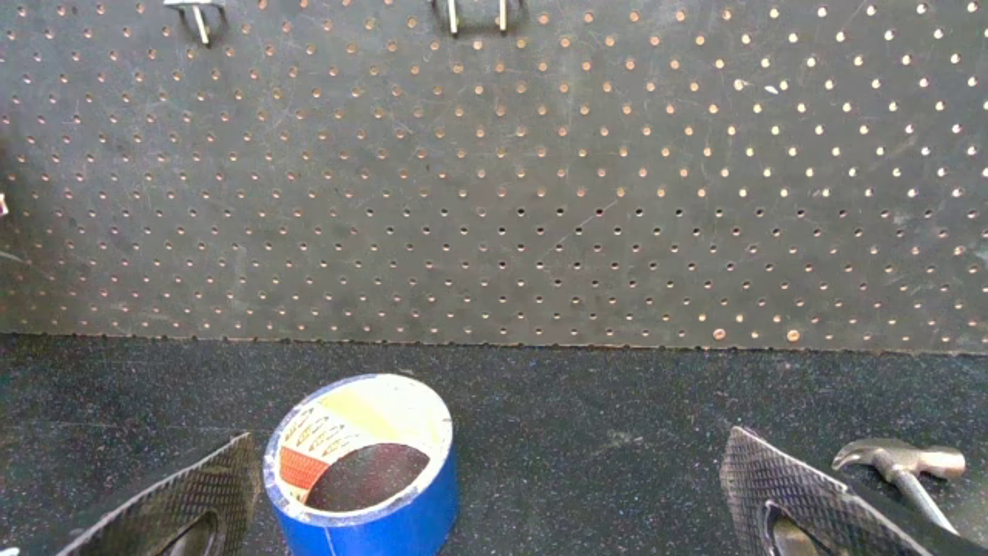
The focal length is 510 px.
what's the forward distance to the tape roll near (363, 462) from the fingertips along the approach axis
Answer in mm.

132 mm.

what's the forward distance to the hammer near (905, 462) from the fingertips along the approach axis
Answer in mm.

116 mm.

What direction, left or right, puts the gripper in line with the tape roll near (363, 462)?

Left.

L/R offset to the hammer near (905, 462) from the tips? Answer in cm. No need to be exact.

21 cm right.

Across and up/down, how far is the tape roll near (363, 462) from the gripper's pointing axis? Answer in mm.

76 mm left / 155 mm down.

